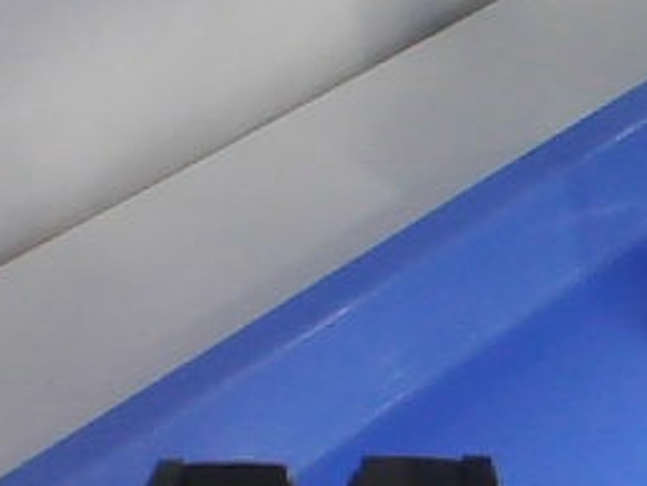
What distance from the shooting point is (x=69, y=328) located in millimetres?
375

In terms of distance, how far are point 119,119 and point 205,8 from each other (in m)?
0.05

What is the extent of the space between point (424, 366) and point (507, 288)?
3.1 cm

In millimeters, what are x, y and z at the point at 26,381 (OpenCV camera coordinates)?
(-85, 40, 359)

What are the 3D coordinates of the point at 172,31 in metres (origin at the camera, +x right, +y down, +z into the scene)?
(-0.051, -0.072, 0.422)

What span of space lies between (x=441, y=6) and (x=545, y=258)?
0.602ft

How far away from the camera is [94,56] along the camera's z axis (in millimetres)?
410

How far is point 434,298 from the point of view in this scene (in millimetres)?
312

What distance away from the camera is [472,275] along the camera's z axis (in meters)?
0.32

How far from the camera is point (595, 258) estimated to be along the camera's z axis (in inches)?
13.08

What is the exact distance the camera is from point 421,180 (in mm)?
395

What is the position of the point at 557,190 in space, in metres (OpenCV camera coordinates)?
(0.061, -0.014, 0.325)

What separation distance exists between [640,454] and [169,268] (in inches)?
6.58

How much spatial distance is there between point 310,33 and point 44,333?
152 mm

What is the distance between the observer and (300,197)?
0.40 metres

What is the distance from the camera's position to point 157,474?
112mm

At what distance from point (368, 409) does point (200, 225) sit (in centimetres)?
12.1

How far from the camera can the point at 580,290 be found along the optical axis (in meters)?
0.33
